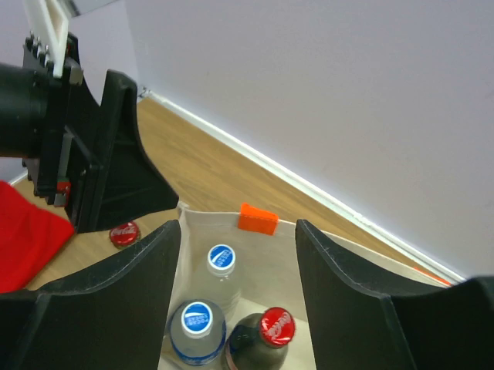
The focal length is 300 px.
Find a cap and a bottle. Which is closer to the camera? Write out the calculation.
Cap: pixel (276, 329), depth ≈ 21.9 cm
Bottle: pixel (197, 325), depth ≈ 28.0 cm
Comparison: 21.9 < 28.0
Closer: cap
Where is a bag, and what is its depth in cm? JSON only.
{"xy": [266, 264], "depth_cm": 38.9}
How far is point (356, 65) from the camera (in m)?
0.437
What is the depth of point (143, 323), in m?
0.097
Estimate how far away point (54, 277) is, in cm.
48.7
